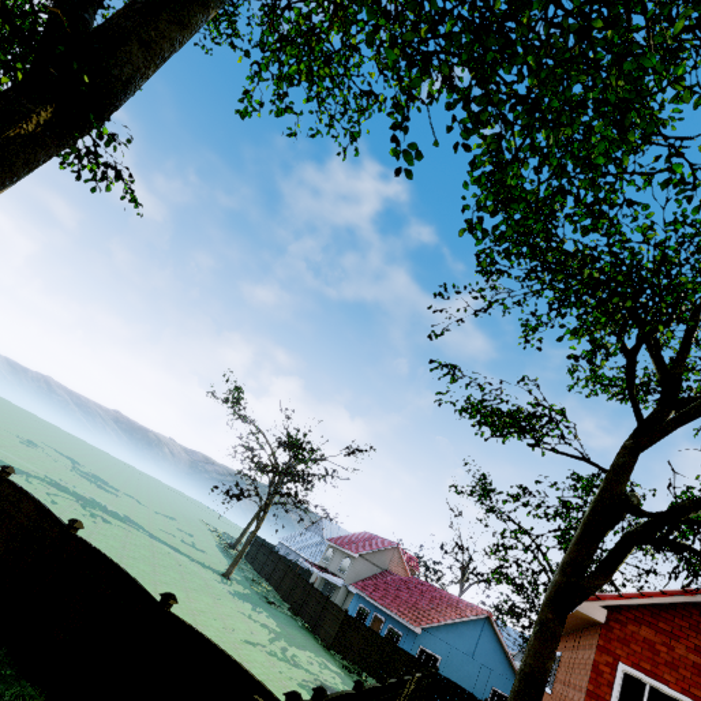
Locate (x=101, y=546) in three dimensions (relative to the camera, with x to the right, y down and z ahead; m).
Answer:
(-11.93, 9.45, 21.38)

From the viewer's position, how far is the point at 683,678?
379 inches

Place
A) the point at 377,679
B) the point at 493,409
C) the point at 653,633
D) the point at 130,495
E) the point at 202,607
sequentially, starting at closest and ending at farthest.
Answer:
1. the point at 653,633
2. the point at 493,409
3. the point at 202,607
4. the point at 377,679
5. the point at 130,495

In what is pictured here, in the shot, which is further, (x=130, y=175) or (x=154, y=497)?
(x=154, y=497)

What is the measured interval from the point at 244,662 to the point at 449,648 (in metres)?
19.2

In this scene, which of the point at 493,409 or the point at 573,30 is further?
the point at 493,409

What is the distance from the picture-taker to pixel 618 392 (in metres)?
15.1

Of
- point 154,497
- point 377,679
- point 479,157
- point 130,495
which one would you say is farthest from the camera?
point 154,497

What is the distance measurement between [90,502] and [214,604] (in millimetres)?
14060

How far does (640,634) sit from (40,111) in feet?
49.2

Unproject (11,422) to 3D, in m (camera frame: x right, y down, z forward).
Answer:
(-40.83, 8.74, 54.21)

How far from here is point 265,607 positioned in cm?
3014

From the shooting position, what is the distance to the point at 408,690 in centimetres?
1774

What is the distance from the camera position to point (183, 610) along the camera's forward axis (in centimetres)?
1881

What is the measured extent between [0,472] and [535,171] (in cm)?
1514

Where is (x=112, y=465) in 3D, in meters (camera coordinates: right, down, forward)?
(-41.87, 20.49, 78.55)

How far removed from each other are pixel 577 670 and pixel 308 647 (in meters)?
18.5

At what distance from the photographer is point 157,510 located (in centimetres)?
5104

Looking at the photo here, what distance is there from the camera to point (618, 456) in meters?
9.92

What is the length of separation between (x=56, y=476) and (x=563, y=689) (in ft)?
119

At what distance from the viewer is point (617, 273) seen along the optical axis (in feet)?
31.0

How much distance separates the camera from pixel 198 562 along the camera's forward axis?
32999 mm

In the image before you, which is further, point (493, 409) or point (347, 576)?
point (347, 576)
